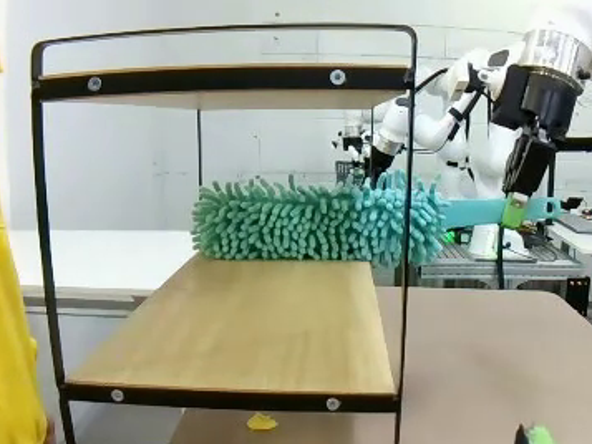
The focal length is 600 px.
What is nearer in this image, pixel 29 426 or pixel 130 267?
pixel 29 426

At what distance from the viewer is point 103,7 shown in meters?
2.56

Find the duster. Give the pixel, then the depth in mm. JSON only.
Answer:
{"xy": [302, 221], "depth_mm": 622}

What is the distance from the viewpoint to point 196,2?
3.46 m

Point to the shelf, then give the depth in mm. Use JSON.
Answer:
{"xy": [252, 328], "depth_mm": 428}

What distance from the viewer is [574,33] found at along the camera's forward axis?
23.77 inches

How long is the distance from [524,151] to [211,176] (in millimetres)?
3126

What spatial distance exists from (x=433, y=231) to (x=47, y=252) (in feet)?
1.29

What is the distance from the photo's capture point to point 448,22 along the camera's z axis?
345.2cm

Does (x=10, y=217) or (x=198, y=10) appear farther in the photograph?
(x=198, y=10)

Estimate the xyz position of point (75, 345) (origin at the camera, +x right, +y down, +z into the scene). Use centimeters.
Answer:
(-71.1, 38.3, 180.1)

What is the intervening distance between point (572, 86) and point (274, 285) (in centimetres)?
39.0

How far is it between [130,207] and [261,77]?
2.72 m

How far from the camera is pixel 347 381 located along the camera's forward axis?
33.9 centimetres

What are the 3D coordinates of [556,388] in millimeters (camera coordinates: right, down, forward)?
(323, 201, 671)

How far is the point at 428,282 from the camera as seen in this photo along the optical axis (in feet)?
6.76

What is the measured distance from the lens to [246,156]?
3.60m

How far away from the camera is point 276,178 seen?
3.61 metres

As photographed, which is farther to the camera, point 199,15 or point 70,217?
point 199,15
